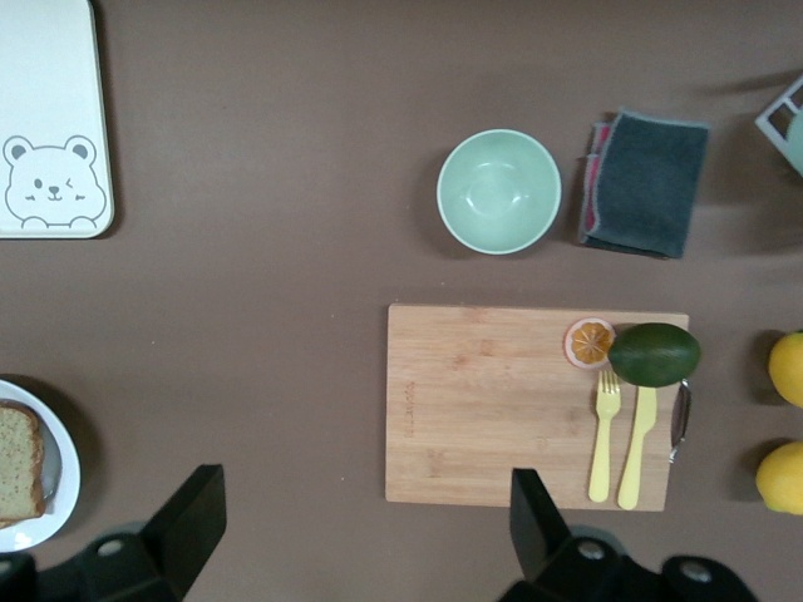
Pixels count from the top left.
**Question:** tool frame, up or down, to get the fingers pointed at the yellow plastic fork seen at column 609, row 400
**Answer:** down

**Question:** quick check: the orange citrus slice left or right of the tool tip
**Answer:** right

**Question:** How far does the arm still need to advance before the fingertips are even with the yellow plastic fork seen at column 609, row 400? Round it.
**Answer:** 14 in

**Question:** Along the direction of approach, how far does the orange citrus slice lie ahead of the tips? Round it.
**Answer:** 14 in

